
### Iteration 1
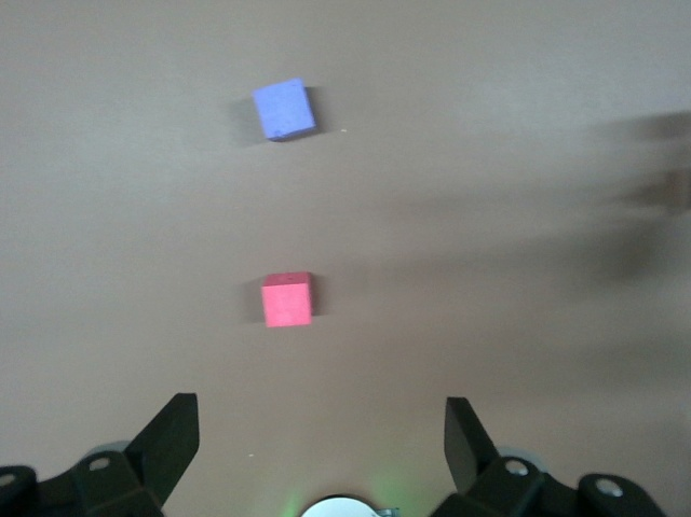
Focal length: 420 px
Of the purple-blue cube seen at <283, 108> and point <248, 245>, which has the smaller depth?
The nearer one is the purple-blue cube seen at <283, 108>.
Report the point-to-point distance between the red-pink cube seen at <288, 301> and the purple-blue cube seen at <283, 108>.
Estimated: 24.8 cm.

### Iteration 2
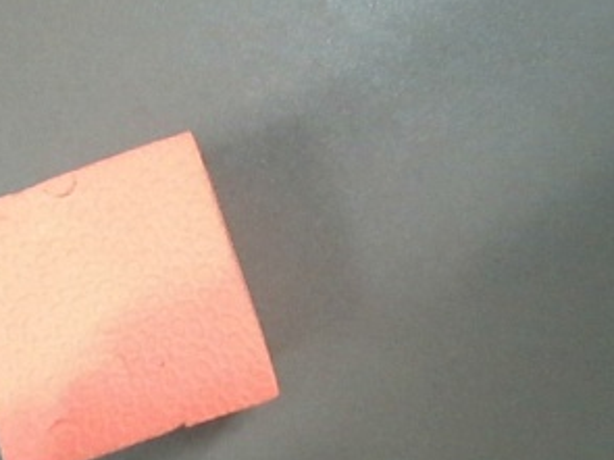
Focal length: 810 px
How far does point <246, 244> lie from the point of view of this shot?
Depth: 22.8 cm.
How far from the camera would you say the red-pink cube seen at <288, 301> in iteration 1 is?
That's 56.7 cm.

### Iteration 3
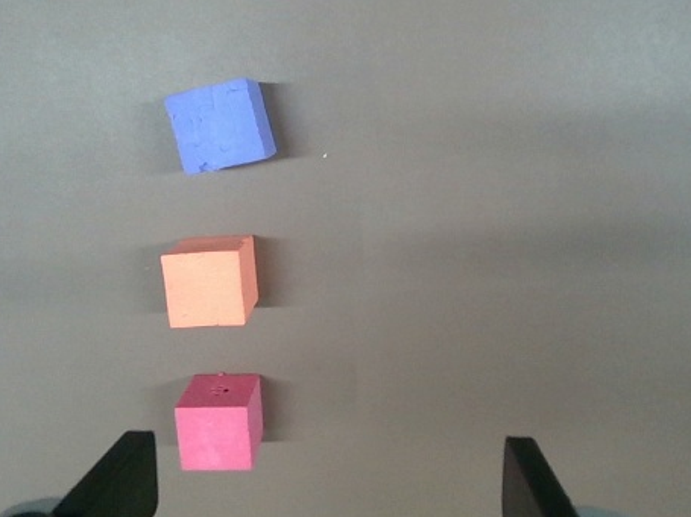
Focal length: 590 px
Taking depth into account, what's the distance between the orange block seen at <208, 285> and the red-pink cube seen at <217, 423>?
Around 12.1 cm, point to point.
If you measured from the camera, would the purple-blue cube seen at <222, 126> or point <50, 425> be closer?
It's the purple-blue cube seen at <222, 126>.
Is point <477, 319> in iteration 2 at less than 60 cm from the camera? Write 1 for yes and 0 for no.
1
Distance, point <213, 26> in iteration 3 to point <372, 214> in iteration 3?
I get 19.8 cm.
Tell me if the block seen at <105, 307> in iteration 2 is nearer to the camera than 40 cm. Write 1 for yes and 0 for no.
1
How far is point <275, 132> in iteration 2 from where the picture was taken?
23.0 cm or so.
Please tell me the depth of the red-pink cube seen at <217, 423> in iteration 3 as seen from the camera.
I'd say 49.0 cm.
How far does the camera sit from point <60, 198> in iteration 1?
57.2 cm or so.
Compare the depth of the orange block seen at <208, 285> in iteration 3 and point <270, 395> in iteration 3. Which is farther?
Point <270, 395> in iteration 3 is further away.
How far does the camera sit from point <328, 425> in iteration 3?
55.3 cm, roughly.
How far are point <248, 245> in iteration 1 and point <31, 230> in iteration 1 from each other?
I'd say 30.0 cm.
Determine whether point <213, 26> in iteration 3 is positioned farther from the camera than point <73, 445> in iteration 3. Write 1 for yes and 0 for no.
0
